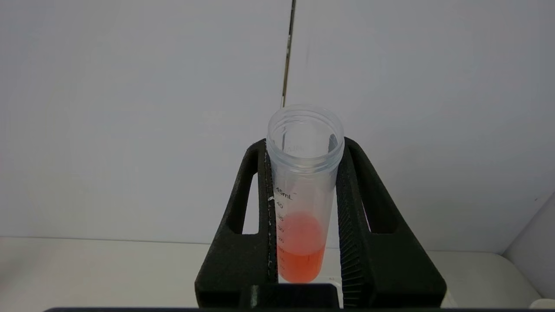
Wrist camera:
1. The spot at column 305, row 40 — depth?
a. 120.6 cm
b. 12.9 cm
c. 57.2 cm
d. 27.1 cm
d.
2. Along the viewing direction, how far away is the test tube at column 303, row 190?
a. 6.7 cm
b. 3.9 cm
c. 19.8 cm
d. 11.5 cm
d.
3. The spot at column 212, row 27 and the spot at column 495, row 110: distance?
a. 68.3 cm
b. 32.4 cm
b.
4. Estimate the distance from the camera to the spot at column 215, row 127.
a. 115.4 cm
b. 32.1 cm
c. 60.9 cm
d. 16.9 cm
b.
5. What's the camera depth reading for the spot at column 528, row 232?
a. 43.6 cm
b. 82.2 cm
a.
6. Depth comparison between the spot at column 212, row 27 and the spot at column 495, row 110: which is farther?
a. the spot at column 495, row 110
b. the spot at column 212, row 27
a.
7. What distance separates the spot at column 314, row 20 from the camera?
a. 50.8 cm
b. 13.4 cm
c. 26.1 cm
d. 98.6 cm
c.
